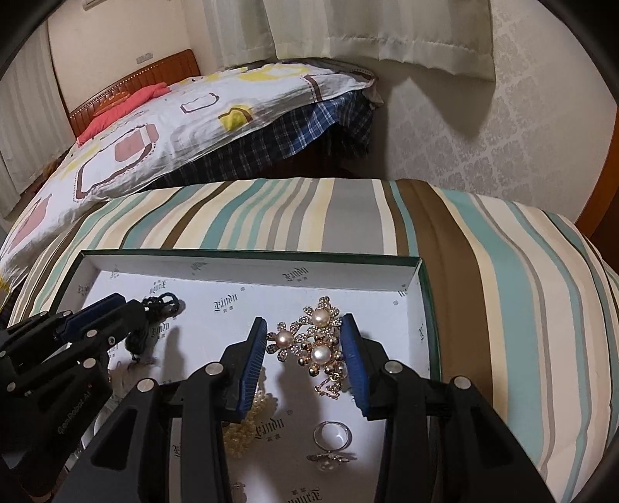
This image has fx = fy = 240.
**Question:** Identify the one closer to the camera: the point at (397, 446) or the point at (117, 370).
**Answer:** point at (397, 446)

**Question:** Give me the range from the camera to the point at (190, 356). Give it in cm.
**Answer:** 14

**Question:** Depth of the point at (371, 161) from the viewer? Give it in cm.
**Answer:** 83

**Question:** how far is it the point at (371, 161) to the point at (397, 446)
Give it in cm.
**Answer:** 94

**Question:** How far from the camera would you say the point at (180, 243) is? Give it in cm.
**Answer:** 20

